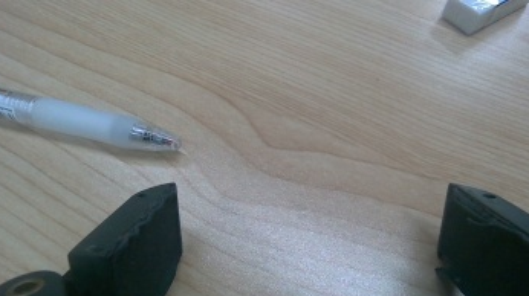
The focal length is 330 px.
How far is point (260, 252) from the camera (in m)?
0.10
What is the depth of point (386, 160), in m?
0.12
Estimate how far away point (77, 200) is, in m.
0.11
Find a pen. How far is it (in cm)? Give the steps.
Position in the image: (46, 113)
Edge pixels: (63, 133), (70, 103)
Apparent size = sqrt((70 - 63)^2 + (133 - 103)^2) = 31 px
Real size ≈ 1.1 cm
Distance = focal length * real size / apparent size = 330 * 1.1 / 31 = 11.7 cm
